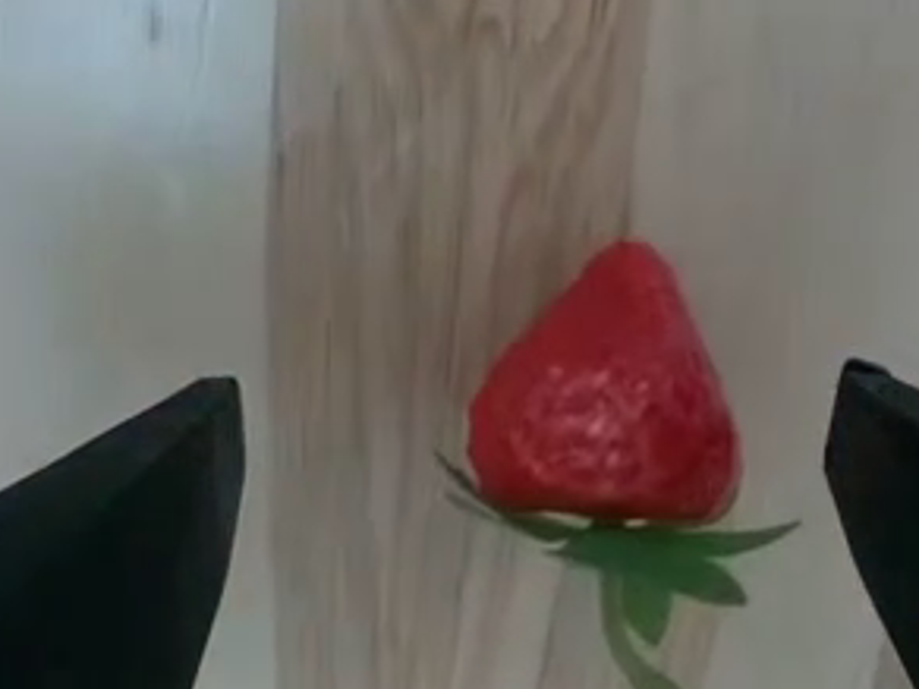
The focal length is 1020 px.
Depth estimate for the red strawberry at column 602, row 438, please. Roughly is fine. Roughly 11 centimetres from the viewpoint.
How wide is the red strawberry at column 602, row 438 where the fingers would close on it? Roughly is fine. Close to 3 centimetres.
